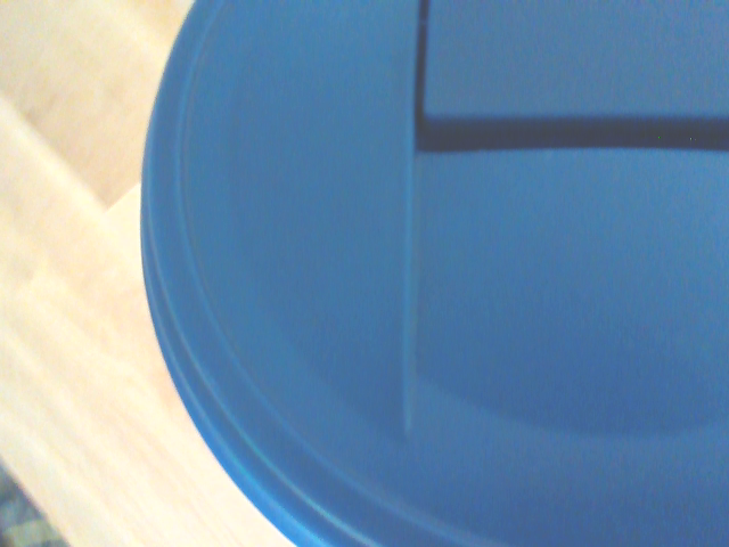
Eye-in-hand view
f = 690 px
Operator: What's the distance between the point at x=5, y=185 and the point at x=92, y=30? Report lengths in centimeters.
Robot: 11.1 cm
Operator: Guess how far the point at x=19, y=174 is from the lens. Report lengths in centimeters.
Robot: 43.3 cm
Operator: How far into the scene is the point at x=44, y=64, counting from the camera? Report lengths in centimeters.
Robot: 43.6 cm
Operator: How far away does the point at x=5, y=185 sit from the point where this was shot? Report lengths in centimeters.
Robot: 43.3 cm
Operator: For this image, determine the depth of the point at x=92, y=30. Report lengths in centimeters.
Robot: 43.5 cm
Operator: How far away from the viewer does the point at x=106, y=58 sit? Report lengths in centimeters.
Robot: 43.4 cm
Operator: Quick one: depth of the point at x=5, y=128? Report lengths in centimeters.
Robot: 43.6 cm
